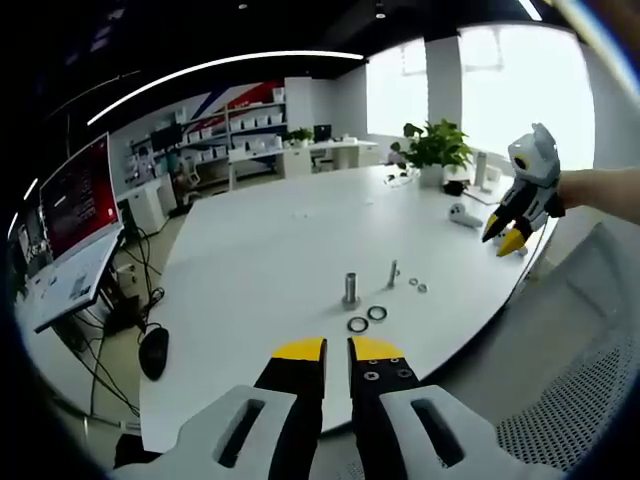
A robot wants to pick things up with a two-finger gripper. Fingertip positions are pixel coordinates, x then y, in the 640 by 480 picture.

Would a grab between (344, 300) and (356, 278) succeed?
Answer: Yes

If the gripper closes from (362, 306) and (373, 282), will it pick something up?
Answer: No

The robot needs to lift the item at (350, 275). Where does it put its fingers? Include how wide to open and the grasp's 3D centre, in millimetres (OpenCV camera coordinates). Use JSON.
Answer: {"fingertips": [[337, 288], [365, 289]], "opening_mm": 48, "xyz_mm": [30, 79, 352]}

